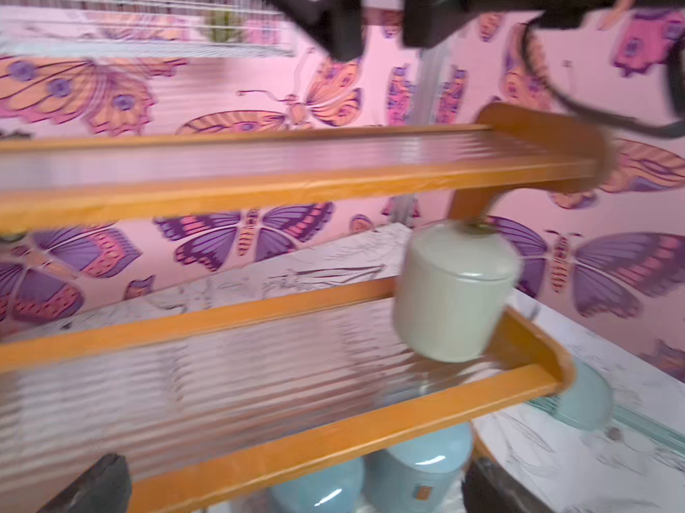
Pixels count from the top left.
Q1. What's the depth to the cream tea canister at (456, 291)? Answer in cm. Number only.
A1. 22.6

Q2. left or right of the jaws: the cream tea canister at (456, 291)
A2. right

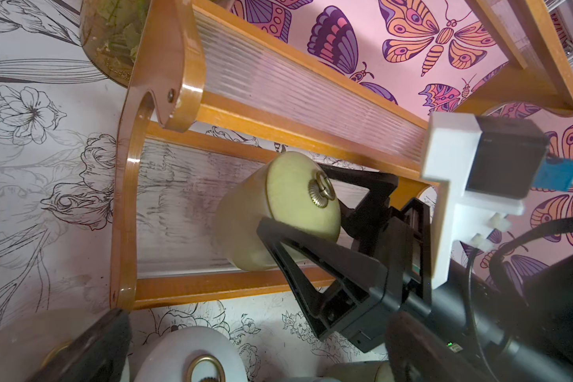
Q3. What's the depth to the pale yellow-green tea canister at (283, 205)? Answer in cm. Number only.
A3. 18.6

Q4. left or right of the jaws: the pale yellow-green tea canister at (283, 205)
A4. right

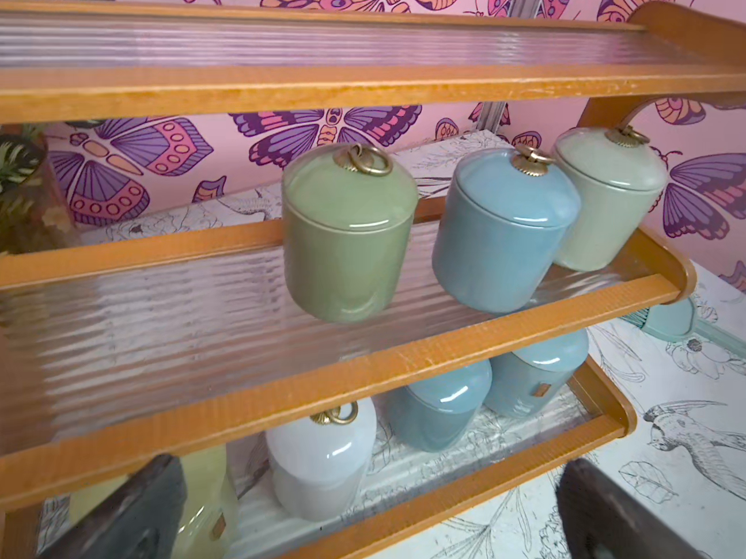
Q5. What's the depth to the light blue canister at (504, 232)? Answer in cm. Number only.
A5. 21.7

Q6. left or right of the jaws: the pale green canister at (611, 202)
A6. right

